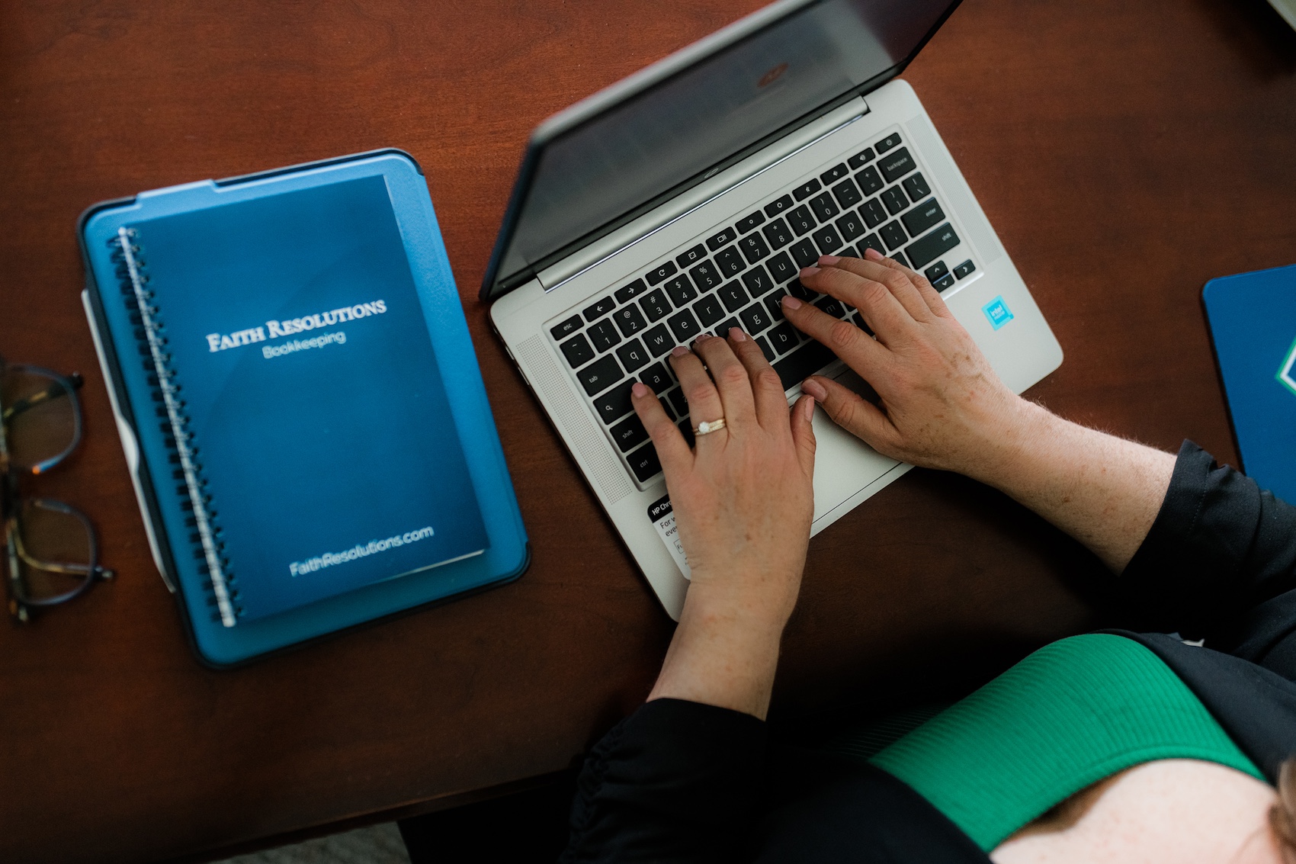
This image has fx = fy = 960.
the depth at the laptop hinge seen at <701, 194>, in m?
0.615 meters.

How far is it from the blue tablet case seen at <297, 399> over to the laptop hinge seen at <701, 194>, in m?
0.278 meters.

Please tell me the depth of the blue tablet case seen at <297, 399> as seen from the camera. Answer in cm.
54.5 centimeters.

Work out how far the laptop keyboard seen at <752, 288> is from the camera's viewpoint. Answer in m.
0.616 meters.

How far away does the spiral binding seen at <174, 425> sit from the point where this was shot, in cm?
53.2 centimeters.

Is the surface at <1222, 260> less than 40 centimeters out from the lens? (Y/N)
N.

